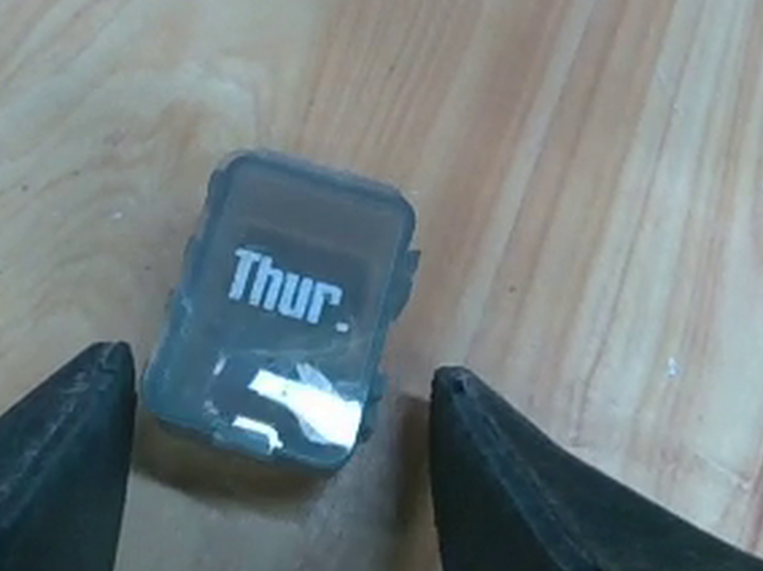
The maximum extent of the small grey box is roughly 4 centimetres.
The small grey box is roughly 3 centimetres across.
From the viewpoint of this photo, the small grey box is 14 centimetres away.
